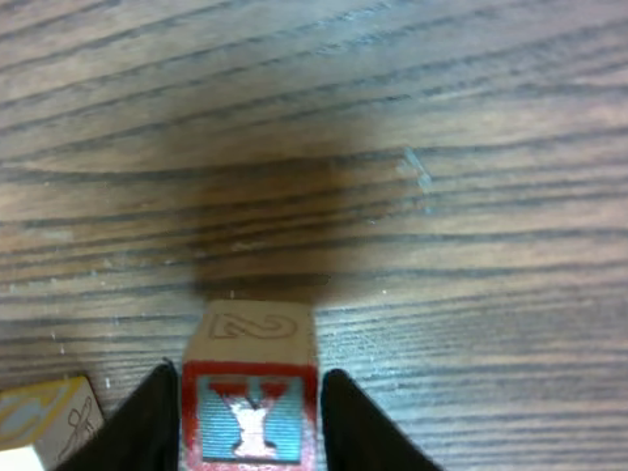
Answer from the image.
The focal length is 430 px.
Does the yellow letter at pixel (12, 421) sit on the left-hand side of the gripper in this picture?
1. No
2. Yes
2
